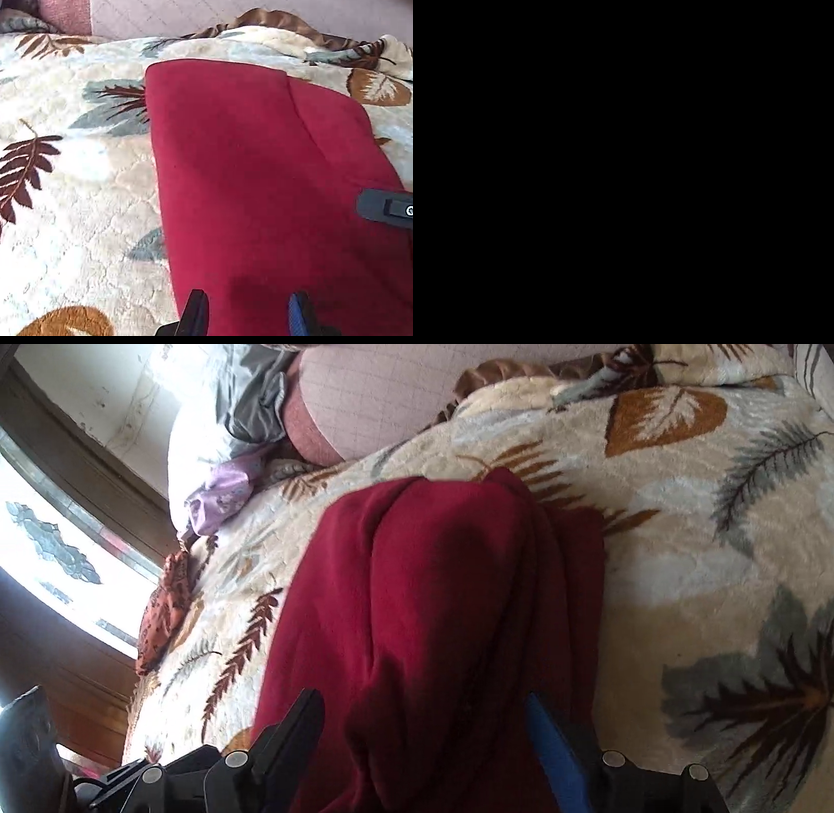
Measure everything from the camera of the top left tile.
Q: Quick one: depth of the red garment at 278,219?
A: It's 6.4 in away.
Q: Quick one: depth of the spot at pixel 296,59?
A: It's 17.3 in away.
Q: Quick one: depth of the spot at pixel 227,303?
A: It's 5.3 in away.
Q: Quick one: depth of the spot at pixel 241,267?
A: It's 5.7 in away.
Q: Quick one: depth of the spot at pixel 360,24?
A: It's 18.6 in away.
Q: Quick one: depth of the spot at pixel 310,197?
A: It's 6.8 in away.
